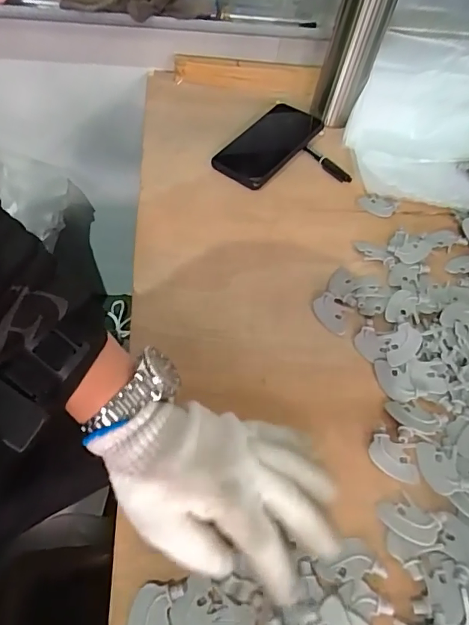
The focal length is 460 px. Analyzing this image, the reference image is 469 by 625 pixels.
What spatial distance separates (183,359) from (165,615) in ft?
0.624

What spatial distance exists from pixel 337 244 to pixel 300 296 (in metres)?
0.091

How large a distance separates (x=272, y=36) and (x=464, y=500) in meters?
0.611

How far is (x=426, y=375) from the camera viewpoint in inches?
17.37

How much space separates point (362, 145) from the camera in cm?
62.7

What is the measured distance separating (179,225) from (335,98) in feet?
1.072

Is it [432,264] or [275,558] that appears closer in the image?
[275,558]

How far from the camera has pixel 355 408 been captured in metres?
0.425

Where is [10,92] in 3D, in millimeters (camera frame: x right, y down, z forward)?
(-352, -346, 690)

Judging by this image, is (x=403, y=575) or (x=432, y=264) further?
(x=432, y=264)

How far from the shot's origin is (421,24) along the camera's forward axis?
0.677 metres

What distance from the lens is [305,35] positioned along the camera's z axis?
2.126 ft

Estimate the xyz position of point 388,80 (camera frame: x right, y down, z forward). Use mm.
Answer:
(213, -321, 626)

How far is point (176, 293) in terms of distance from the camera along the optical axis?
1.515 ft

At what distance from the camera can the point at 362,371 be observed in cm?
44.6

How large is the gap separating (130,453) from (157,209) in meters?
0.294

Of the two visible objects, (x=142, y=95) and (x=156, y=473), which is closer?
(x=156, y=473)

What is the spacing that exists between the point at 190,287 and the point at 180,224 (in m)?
0.087

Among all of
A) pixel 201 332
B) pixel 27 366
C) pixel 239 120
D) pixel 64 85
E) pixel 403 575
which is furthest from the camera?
pixel 64 85

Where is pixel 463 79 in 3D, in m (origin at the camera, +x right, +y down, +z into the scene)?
(0.327, -0.334, 0.652)

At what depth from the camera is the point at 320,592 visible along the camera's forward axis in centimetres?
33.6

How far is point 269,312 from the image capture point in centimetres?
46.8

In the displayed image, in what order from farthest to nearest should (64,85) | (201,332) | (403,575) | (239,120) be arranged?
(64,85)
(239,120)
(201,332)
(403,575)
